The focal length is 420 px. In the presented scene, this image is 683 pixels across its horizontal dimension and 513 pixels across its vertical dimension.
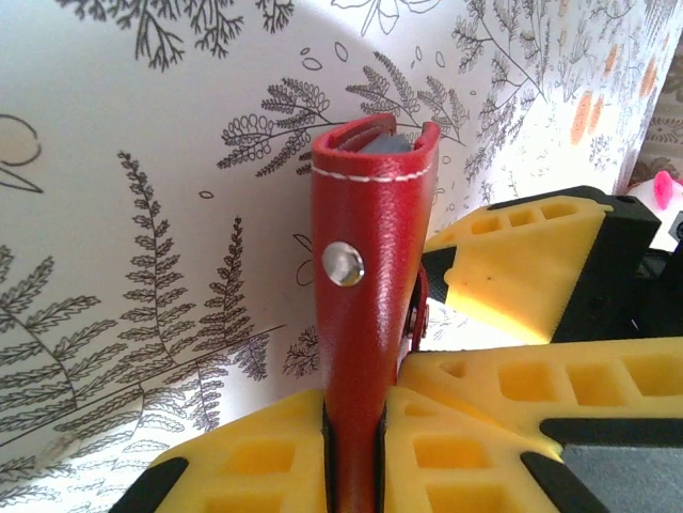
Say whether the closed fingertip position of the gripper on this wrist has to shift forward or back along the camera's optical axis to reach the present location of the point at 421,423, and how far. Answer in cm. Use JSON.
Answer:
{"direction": "back", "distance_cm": 2.1}

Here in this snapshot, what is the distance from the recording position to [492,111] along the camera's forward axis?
0.175m

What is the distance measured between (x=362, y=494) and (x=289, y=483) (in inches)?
1.11

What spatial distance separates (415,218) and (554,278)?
101 mm

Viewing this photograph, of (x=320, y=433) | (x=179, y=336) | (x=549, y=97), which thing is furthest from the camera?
(x=549, y=97)

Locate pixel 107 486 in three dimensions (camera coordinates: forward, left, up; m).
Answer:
(0.091, 0.052, -0.051)

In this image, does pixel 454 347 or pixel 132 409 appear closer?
pixel 132 409

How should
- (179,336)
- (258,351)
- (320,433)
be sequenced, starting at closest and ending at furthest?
1. (320,433)
2. (179,336)
3. (258,351)

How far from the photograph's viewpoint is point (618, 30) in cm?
28.4

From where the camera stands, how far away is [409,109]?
13.1 cm

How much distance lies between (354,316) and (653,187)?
526mm

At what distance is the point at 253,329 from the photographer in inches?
4.32

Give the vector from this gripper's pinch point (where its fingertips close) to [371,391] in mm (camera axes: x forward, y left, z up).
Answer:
(-25, -3, 12)

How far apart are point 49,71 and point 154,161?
0.020 meters

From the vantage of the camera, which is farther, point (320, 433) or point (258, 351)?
point (258, 351)

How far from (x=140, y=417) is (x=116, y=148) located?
2.30 inches

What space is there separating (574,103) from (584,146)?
64 mm

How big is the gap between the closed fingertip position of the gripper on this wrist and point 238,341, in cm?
3.5

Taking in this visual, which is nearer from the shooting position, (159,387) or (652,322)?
(159,387)

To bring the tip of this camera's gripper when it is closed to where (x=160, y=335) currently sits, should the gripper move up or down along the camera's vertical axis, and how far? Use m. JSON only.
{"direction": "up", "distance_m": 0.018}

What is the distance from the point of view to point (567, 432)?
7.1cm

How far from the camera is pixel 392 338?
6.6cm

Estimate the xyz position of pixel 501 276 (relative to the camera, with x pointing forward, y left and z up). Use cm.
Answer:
(14.3, -5.4, -0.7)

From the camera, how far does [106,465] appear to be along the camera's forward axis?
0.089m

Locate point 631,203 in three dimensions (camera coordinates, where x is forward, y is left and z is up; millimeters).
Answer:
(138, -96, 18)

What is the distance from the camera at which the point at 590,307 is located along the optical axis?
14.3 centimetres

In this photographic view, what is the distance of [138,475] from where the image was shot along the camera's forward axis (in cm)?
9.6
